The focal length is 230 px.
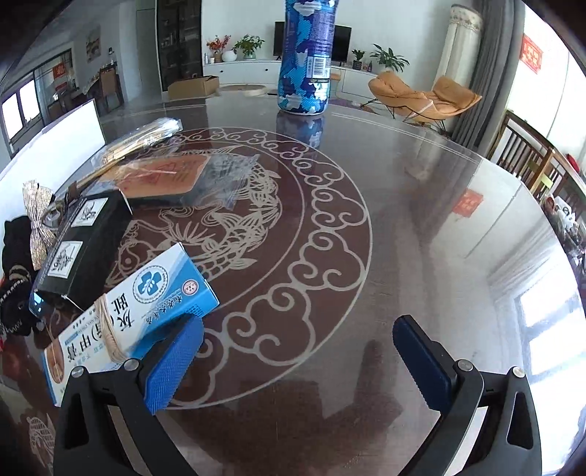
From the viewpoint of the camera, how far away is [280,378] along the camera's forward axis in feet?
0.345

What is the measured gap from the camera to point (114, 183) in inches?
6.96

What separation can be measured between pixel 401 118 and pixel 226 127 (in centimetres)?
170.8

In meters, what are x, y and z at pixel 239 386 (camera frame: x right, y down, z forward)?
(-0.030, 0.071, 0.101)

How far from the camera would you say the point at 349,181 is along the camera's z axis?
21.4cm

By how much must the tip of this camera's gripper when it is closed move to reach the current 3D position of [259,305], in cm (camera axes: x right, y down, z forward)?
(-2.3, -0.4, 0.1)

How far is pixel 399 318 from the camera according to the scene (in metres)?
0.105

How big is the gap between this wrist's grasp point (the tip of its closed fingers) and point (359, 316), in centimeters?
3.8

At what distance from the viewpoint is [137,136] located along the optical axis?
0.220 meters

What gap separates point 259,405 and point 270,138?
27.8 centimetres

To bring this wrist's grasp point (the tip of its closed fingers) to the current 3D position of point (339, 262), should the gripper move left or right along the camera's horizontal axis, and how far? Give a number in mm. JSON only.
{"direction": "right", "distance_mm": 28}

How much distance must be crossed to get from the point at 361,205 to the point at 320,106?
0.230 m

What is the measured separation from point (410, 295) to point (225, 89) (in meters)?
2.896

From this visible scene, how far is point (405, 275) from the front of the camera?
0.150 m

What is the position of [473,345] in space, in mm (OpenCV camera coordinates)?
(130, 69, 117)

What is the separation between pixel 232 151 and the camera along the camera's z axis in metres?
0.238

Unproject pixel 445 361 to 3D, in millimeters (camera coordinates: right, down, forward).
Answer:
(57, 42, 65)

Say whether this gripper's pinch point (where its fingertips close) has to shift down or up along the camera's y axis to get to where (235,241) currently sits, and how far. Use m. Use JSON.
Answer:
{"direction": "up", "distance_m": 0.044}

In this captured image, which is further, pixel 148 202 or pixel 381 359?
pixel 148 202

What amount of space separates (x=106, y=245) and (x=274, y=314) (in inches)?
5.53

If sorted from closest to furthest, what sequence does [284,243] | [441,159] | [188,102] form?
[284,243] → [441,159] → [188,102]

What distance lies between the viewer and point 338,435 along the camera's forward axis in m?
0.087

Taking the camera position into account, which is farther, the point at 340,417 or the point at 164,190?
the point at 164,190

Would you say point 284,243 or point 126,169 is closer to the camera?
point 284,243

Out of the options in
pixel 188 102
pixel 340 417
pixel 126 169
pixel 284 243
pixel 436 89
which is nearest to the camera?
pixel 340 417

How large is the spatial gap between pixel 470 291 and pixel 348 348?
0.120 metres

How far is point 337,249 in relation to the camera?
16.0cm
